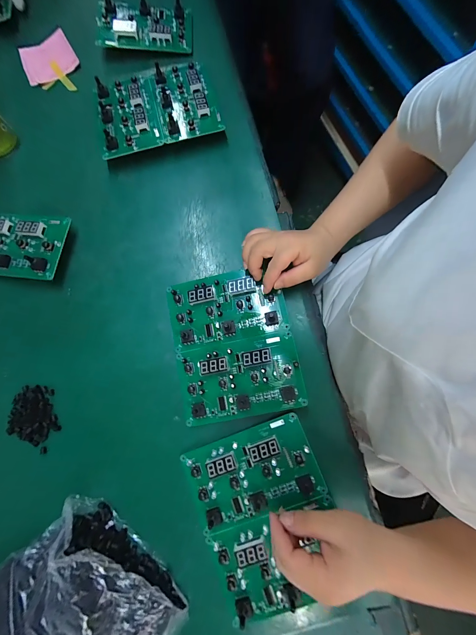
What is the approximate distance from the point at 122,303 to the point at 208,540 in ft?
1.11

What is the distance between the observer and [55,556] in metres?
0.28

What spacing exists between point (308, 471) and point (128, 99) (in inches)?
24.71

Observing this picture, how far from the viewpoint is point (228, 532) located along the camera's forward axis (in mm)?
323

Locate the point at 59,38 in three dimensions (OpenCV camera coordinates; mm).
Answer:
(-329, -514, 473)

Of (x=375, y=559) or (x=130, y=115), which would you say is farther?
(x=130, y=115)

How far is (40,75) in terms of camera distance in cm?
47.1

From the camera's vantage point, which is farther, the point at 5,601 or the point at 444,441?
the point at 5,601

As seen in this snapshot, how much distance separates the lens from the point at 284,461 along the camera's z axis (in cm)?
32.6

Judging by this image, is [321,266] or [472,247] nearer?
[472,247]

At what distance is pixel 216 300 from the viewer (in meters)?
0.37

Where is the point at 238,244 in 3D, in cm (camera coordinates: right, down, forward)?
(0.1, -11.4, 40.4)

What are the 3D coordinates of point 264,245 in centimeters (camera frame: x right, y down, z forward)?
(3.4, -9.2, 33.1)

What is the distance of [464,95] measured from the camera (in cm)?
19.1

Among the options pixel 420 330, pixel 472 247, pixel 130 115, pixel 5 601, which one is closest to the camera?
pixel 472 247

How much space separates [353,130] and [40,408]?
131.3 centimetres

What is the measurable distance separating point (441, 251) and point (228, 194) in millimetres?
325

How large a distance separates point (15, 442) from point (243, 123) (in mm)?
598

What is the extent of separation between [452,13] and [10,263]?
1.08 metres

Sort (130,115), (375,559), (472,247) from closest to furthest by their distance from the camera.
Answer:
(472,247) → (375,559) → (130,115)

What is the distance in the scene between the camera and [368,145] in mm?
1001

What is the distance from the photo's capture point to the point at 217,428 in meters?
0.35

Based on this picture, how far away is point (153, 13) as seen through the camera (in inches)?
18.37
